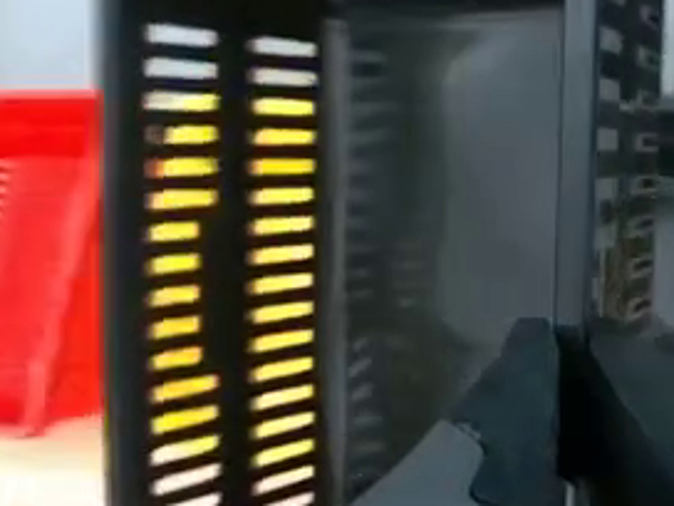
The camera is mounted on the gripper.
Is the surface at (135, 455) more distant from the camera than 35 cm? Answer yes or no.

no

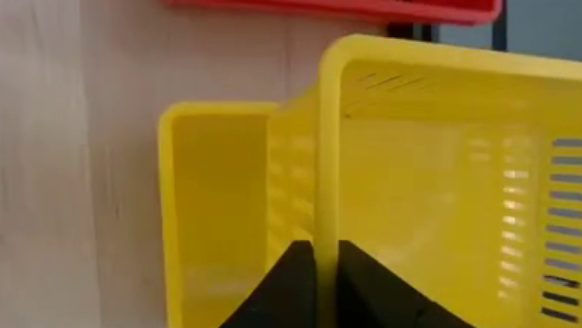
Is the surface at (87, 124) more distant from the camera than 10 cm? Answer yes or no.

yes

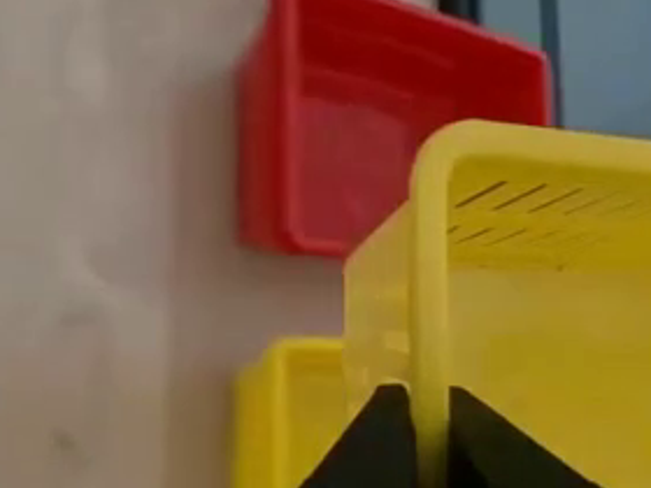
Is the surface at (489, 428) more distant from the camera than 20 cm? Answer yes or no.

no

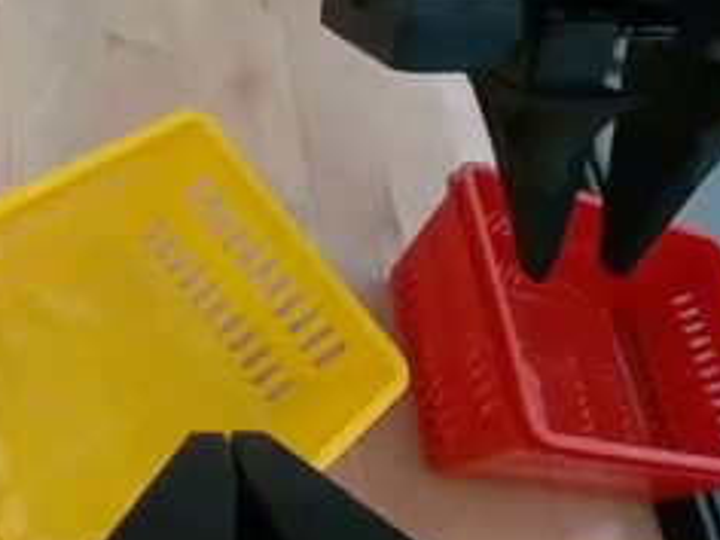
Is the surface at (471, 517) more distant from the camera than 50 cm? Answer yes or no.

no

